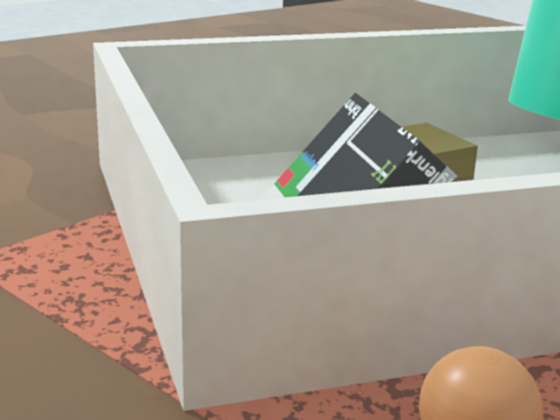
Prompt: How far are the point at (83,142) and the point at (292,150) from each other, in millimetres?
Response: 138 mm.

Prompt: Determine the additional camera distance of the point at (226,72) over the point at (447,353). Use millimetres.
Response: 190 mm.

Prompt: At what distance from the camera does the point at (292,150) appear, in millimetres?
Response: 575 mm.

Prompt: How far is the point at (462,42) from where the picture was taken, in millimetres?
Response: 581 mm.

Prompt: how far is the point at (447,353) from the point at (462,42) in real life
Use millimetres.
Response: 286 mm.

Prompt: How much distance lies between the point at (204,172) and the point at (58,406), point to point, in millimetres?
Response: 232 mm.

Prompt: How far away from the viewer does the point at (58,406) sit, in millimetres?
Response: 327 mm.

